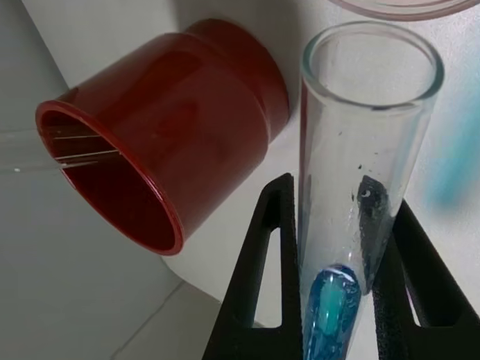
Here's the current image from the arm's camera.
Before the grasp: does the red cup at column 184, row 105 fit within a 40 mm grip aperture? Return JSON.
Answer:
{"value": false}
how long is the red cup at column 184, row 105 actually, not in the image
(Unit: mm) Roughly is fine. Return JSON.
Answer:
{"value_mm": 112}
